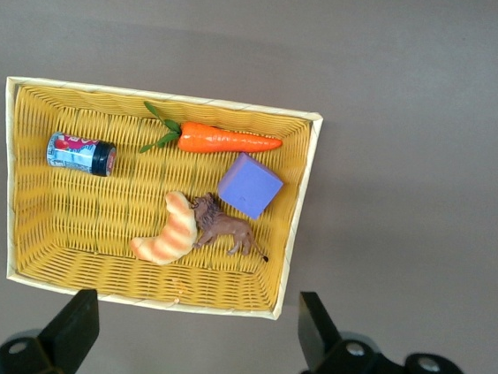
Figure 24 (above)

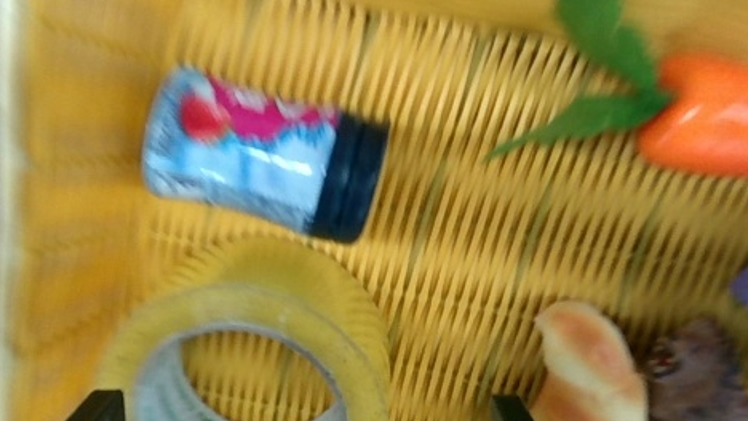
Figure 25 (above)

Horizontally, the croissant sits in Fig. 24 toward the left.
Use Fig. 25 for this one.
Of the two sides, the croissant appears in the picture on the right.
